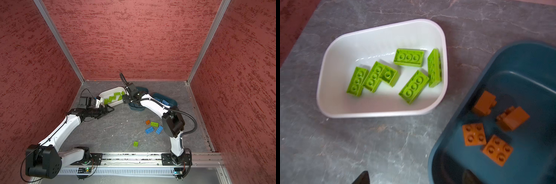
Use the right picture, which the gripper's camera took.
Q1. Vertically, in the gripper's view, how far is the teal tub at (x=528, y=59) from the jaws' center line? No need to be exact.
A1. A correction of 6 cm up.

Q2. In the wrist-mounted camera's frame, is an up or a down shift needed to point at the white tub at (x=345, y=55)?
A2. Should be up.

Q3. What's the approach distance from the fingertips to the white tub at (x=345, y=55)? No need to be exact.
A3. The white tub at (x=345, y=55) is 25 cm ahead.

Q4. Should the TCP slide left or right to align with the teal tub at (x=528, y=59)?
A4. From what I can see, right.

